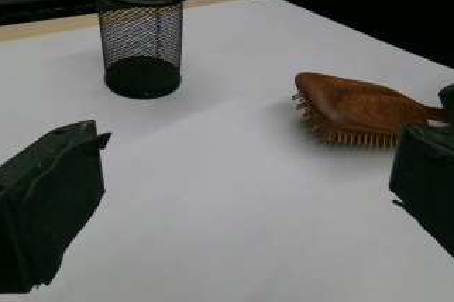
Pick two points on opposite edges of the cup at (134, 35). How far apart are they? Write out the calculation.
Physical span ≈ 7.5 cm
Endpoints: (100, 35), (181, 35)
Apparent span = 181 − 100 = 81 px
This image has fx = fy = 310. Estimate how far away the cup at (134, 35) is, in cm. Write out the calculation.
Depth = focal length × physical span / apparent span = 310 × 7.5 / 81 = 28.7 cm
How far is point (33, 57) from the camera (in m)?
0.35
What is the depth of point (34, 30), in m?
0.43
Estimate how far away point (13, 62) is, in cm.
33.4
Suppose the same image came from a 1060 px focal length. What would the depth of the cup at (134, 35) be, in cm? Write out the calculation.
Depth = focal length × physical span / apparent span = 1060 × 7.5 / 81 = 98.1 cm
